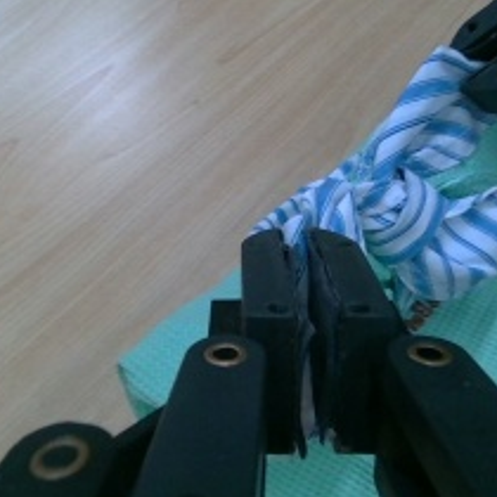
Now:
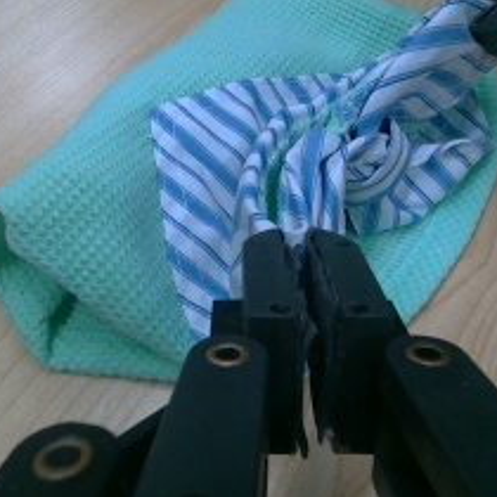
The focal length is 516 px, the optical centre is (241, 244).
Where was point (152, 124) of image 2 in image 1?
hidden
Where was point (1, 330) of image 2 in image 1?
hidden
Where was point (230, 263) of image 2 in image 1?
hidden
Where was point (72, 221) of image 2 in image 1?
hidden
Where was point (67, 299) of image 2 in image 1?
hidden
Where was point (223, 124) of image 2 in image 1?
hidden
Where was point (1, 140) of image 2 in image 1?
[160, 289]
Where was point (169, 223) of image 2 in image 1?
hidden
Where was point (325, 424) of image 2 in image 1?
on the gripper
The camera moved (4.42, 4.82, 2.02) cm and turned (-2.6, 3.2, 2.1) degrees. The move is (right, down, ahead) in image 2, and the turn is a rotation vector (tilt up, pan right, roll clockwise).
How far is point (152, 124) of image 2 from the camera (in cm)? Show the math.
In image 1: hidden, so can't triangulate
Estimated depth ≈ 15.0 cm
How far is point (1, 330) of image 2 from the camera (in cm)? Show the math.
In image 1: hidden, so can't triangulate
Estimated depth ≈ 14.9 cm
